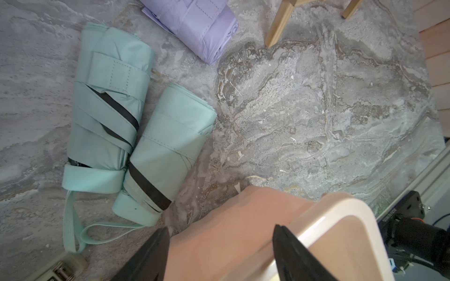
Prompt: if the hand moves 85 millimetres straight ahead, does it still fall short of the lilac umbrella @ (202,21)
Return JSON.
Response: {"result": true}

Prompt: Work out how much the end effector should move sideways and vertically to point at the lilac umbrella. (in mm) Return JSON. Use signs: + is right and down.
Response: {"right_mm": -21, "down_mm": -123}

